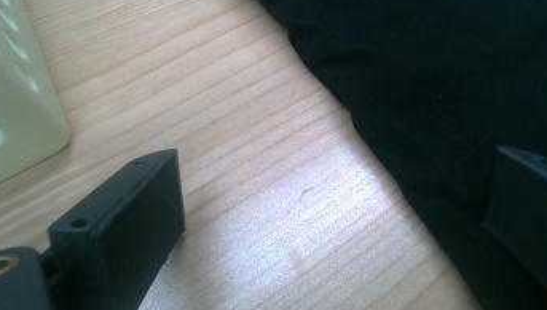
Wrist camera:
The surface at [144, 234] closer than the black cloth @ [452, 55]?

yes

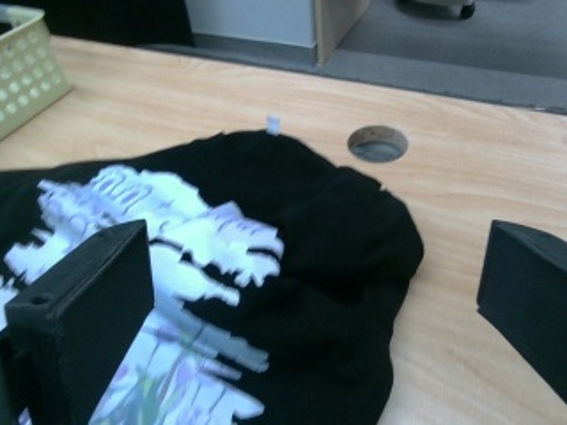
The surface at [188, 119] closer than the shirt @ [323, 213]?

no

